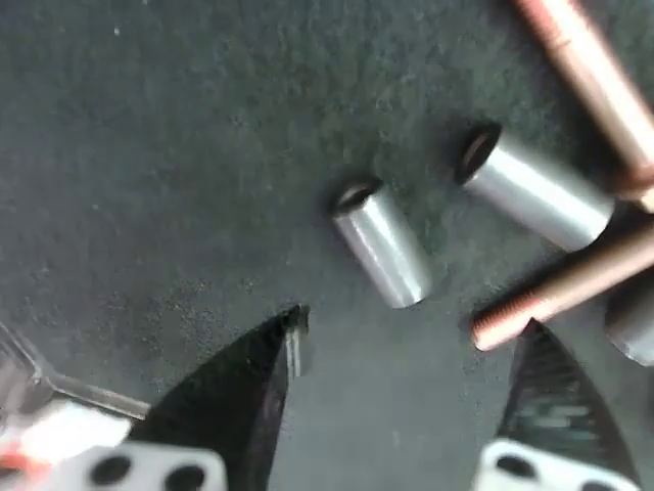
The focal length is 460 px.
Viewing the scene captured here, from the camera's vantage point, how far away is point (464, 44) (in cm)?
11.6

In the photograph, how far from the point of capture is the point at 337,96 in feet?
0.41

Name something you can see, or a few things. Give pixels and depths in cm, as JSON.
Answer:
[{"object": "counter", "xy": [153, 153], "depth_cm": 14.2}, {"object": "sleeve", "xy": [381, 241], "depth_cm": 13.6}]

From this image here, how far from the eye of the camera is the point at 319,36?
4.67 inches

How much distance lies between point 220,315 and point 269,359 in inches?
3.06

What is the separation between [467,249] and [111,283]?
0.423 feet

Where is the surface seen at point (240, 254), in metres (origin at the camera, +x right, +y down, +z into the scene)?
(-0.028, 0.005, 0.160)

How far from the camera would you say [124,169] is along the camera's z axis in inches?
5.77

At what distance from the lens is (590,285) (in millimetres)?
137

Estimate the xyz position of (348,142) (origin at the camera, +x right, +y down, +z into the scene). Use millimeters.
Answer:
(8, -28, 133)

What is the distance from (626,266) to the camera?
13.1 cm

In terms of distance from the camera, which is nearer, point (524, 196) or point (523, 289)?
point (524, 196)

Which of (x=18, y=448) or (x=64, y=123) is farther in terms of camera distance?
(x=18, y=448)

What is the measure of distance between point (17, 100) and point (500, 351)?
0.585 feet

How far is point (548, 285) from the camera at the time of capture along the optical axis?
5.71 inches

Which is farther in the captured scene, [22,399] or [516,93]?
[22,399]

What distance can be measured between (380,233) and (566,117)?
0.189 feet

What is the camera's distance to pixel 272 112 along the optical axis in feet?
0.43
